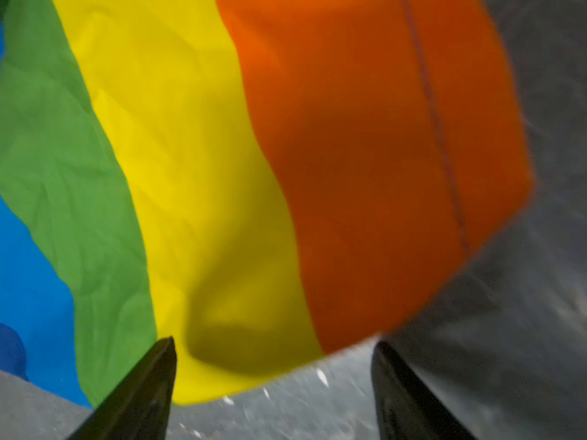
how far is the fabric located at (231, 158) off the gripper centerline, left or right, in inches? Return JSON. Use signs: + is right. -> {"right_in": -0.5}
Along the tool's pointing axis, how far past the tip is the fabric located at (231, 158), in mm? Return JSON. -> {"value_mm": 29}
